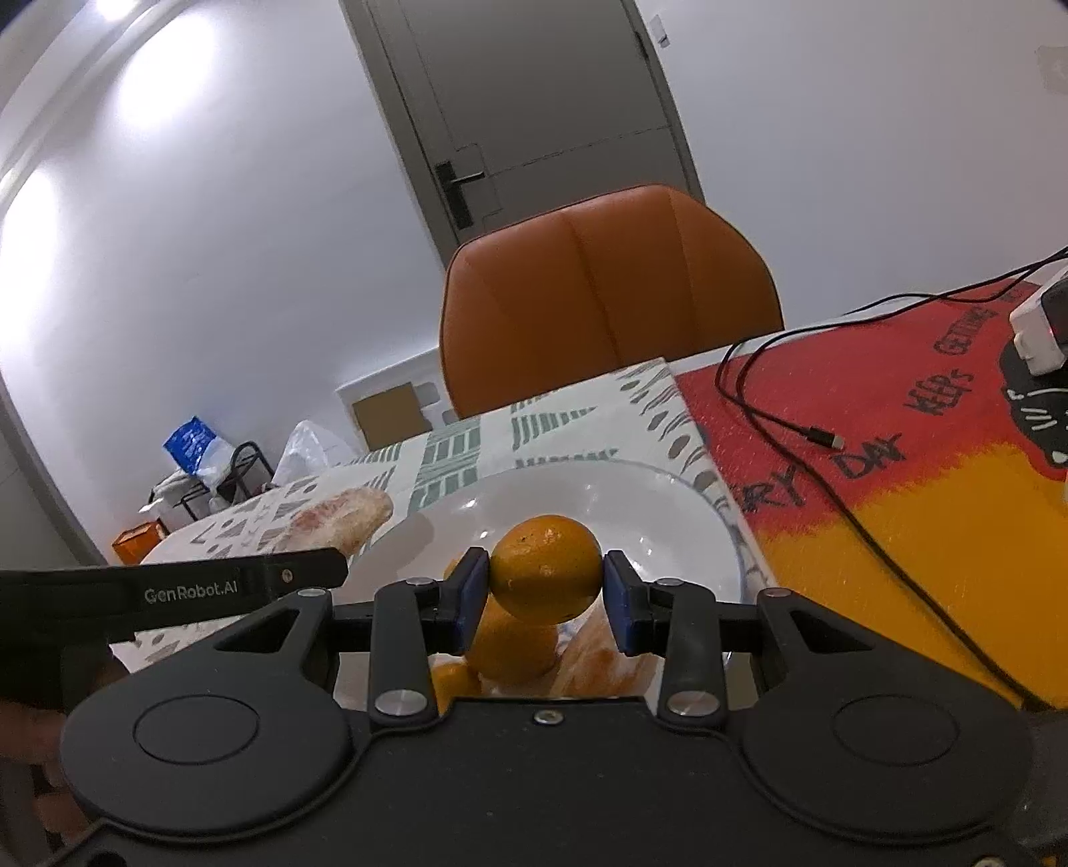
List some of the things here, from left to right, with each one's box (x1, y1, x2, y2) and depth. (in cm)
orange box: [112, 520, 168, 566], 178.7 cm
blue plastic package: [164, 416, 216, 476], 157.9 cm
black metal rack: [178, 441, 274, 520], 175.1 cm
clear plastic bag: [272, 419, 358, 487], 157.4 cm
white plate: [333, 462, 742, 708], 22.3 cm
brown cardboard box: [352, 382, 431, 450], 170.1 cm
gray door: [366, 0, 700, 247], 131.7 cm
brown leather chair: [440, 185, 783, 417], 69.4 cm
bread piece: [549, 599, 657, 698], 17.3 cm

